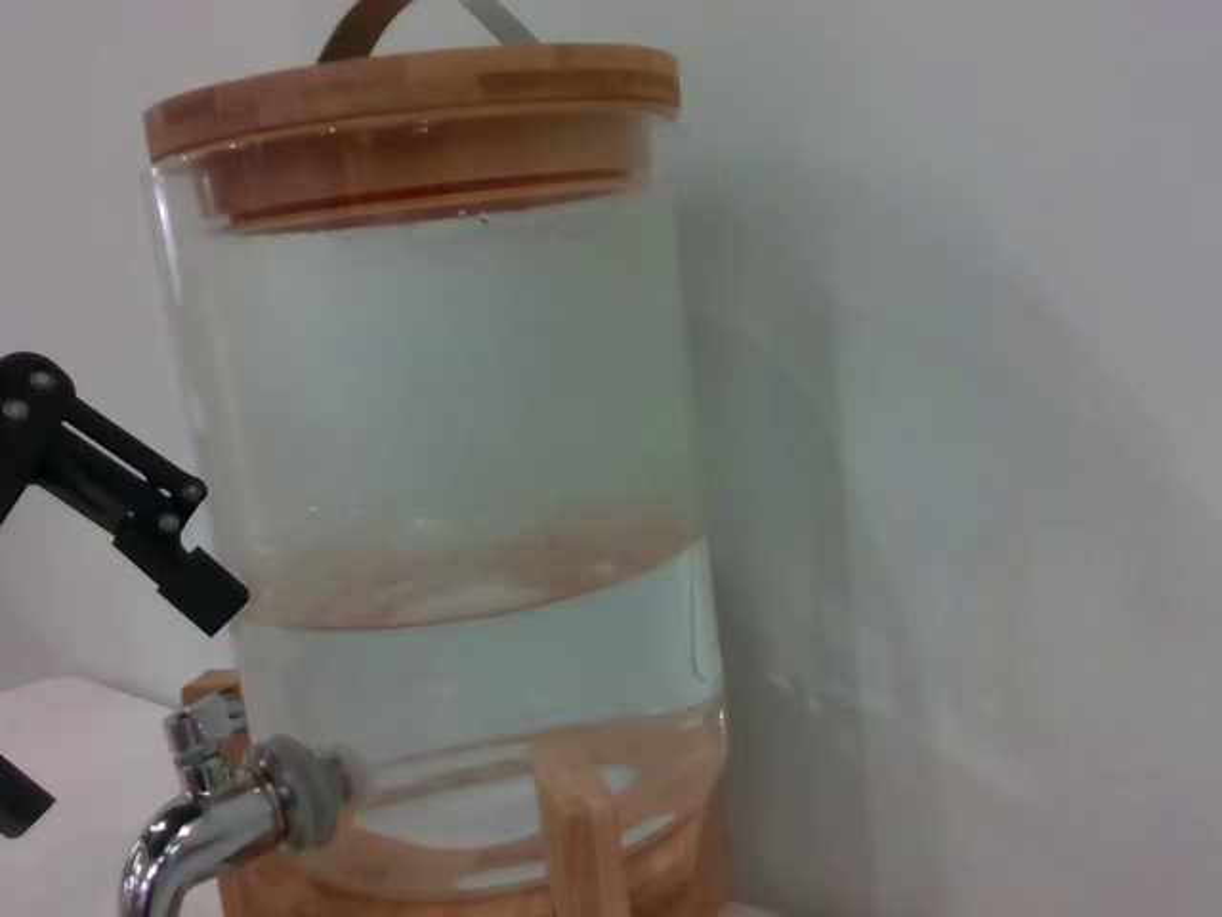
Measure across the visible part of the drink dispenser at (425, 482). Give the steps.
Physical size ≈ 14.0 cm
Edges: (211, 498), (695, 463)
Size in the image = √((695 − 211)² + (498 − 463)²) = 485 px
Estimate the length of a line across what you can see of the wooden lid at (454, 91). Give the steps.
Physical size ≈ 14.1 cm
Edges: (146, 119), (677, 72)
Size in the image = √((677 − 146)² + (119 − 72)²) = 533 px
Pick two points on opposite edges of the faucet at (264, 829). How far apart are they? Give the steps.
Physical size ≈ 4.3 cm
Edges: (168, 803), (322, 845)
Size in the image = √((322 − 168)² + (845 − 803)²) = 160 px
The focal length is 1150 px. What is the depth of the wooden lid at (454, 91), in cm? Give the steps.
Depth = focal length × physical size ÷ size in the image = 1150 × 14.1 ÷ 533 = 30.4 cm
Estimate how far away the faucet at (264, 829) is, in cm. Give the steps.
Depth = focal length × physical size ÷ size in the image = 1150 × 4.3 ÷ 160 = 30.9 cm
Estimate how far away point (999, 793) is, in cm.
40.5
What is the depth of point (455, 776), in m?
0.32
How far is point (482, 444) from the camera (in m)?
0.30
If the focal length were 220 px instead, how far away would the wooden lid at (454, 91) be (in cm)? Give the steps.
Depth = focal length × physical size ÷ size in the image = 220 × 14.1 ÷ 533 = 5.8 cm
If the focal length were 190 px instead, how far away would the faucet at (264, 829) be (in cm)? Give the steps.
Depth = focal length × physical size ÷ size in the image = 190 × 4.3 ÷ 160 = 5.1 cm
